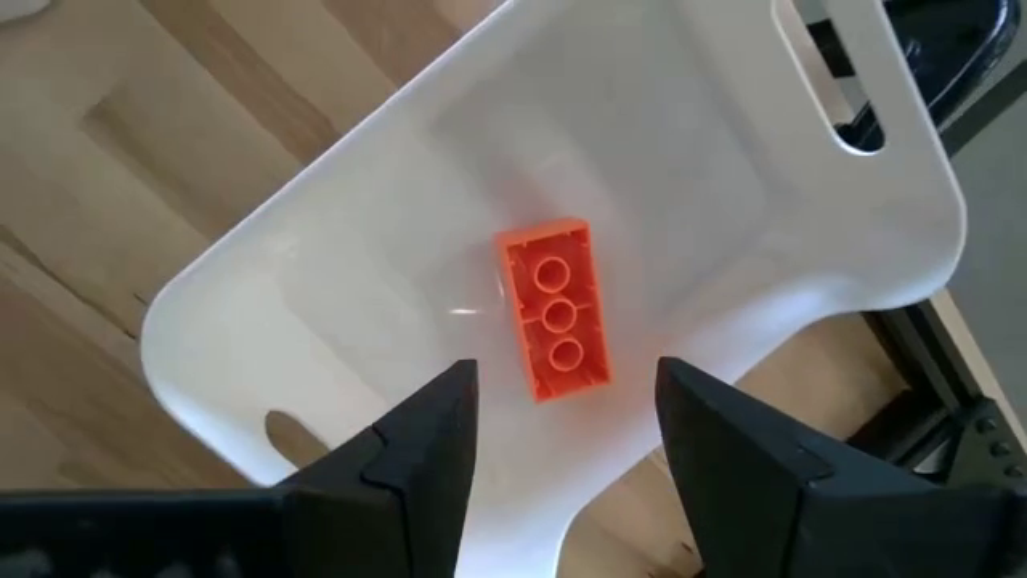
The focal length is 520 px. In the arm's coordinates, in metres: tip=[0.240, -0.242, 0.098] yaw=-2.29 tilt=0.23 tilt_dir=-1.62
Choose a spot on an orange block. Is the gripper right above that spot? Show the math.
Orange block: at (548, 262)
Going straight down, the gripper lands at: (512, 291)
Gap right in the picture ≈ 0.013 m
Gap up in the picture ≈ 0.010 m
Picture right, in the arm's axes = (cos(yaw), sin(yaw)) = (cos(-2.29), sin(-2.29)) = (-0.659, -0.752)
Picture up, in the arm's axes = (-sin(yaw), cos(yaw)) = (0.752, -0.659)
Move = gap right · picture right + gap up · picture up = 0.013 · (-0.659, -0.752) + 0.010 · (0.752, -0.659) = (-0.001, -0.016) m
Target = tip + move = (0.240, -0.242) + (-0.001, -0.016) = (0.239, -0.258) m
Length of the move = √((-0.001)² + (-0.016)²) = 0.016 m
Lined up (within 0.02 m)? 0.016 < 0.02, so yes
